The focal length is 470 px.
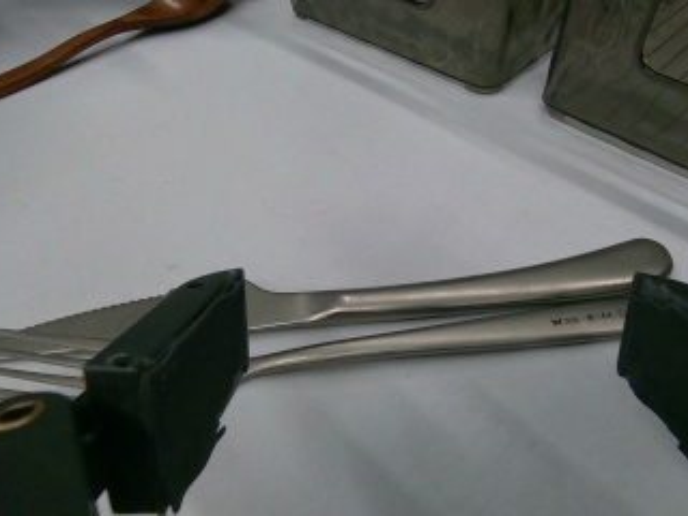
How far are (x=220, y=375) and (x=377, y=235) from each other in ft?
0.320

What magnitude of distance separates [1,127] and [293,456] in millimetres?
227

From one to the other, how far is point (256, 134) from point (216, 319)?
153mm

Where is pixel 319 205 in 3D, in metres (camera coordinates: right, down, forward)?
(-0.009, -0.020, 0.180)

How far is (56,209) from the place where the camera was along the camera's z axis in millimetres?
199

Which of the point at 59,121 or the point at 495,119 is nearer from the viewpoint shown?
the point at 495,119

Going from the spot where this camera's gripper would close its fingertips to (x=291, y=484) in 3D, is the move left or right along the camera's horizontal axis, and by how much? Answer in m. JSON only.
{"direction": "left", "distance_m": 0.032}

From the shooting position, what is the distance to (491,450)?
0.382 ft

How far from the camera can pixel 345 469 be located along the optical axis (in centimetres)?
11.9

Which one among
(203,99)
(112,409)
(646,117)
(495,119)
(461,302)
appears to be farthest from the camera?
(203,99)

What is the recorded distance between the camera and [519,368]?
12.9 centimetres

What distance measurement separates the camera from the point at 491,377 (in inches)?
5.06

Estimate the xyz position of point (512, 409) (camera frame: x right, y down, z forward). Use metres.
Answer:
(0.046, 0.041, 0.122)

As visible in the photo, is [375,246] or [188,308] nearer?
[188,308]

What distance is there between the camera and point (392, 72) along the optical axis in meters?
0.233

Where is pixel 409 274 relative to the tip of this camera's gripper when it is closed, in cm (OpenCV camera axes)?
(0.3, -0.3, 4.4)

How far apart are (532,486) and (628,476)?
24 millimetres

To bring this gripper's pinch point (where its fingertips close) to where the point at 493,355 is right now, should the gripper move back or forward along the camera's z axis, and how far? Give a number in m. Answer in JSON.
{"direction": "forward", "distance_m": 0.021}

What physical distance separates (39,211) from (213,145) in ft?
0.242

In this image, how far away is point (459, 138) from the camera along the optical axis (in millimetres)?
195

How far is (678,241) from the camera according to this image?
0.148 metres

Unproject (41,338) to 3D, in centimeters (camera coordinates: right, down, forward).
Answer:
(-9.6, 2.6, 15.8)

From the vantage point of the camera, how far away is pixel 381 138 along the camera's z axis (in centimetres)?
20.1

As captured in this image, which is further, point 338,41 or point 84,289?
point 338,41

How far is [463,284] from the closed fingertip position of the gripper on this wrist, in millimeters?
39

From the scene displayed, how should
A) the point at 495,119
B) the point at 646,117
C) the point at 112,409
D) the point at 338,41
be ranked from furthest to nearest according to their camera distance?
1. the point at 338,41
2. the point at 495,119
3. the point at 646,117
4. the point at 112,409

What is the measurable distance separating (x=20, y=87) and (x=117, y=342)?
0.862ft
